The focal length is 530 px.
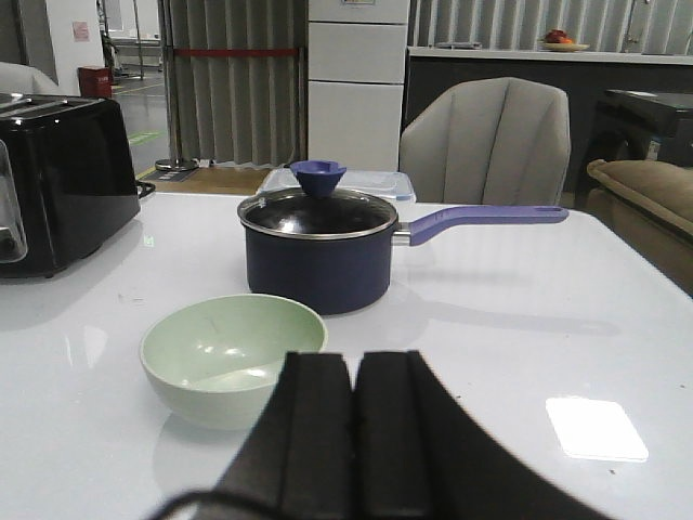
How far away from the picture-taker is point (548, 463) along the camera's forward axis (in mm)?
368

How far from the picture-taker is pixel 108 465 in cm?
35.6

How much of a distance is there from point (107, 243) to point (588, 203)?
59.60 inches

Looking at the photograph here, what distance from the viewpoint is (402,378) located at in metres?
0.106

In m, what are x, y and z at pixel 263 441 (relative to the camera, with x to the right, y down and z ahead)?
(-0.013, 0.031, 0.085)

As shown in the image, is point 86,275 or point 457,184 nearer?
point 86,275

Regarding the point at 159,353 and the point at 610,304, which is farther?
the point at 610,304

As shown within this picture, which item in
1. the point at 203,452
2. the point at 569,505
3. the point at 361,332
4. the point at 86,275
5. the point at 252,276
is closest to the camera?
the point at 569,505

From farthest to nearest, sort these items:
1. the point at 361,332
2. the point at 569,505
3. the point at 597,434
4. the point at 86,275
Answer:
the point at 86,275 > the point at 361,332 > the point at 597,434 > the point at 569,505

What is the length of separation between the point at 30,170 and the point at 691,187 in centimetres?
137.2

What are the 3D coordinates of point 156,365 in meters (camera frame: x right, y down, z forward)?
(-0.143, 0.091, 0.411)

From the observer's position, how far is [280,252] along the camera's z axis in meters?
0.521

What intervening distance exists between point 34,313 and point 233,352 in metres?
0.220

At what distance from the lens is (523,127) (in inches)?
60.26

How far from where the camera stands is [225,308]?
0.468m

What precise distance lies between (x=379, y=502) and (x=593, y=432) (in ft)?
1.254

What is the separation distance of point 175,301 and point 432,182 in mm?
1205

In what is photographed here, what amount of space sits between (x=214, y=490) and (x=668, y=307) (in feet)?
2.103

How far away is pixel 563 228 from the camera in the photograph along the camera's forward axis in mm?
827

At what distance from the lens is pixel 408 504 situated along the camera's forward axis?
7.6cm

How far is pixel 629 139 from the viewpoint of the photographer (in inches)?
76.20

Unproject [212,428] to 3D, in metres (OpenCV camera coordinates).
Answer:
(-0.089, 0.124, 0.368)

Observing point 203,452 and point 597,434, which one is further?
point 597,434
